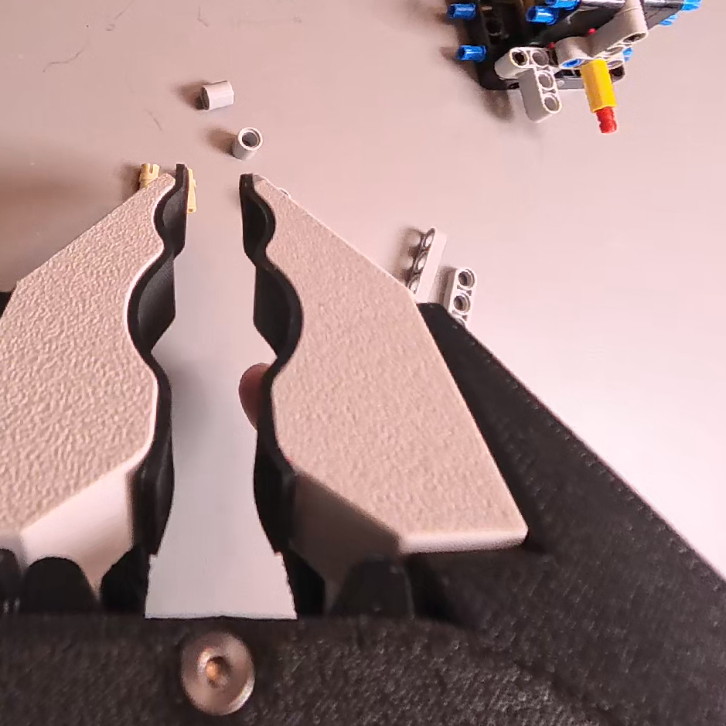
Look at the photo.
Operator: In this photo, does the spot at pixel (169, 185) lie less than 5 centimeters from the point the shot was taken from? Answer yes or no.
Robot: No
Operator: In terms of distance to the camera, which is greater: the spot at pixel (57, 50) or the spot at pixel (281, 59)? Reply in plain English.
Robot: I think the spot at pixel (281, 59).
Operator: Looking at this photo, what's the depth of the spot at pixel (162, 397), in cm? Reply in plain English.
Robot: The spot at pixel (162, 397) sits about 7.7 centimeters away.
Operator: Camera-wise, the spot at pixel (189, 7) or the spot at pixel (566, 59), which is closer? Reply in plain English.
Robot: Looks like the spot at pixel (189, 7).
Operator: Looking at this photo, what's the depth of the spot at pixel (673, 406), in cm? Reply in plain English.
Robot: It's 23.4 centimeters away.
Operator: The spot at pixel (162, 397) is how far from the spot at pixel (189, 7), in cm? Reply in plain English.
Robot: I get 15.0 centimeters.
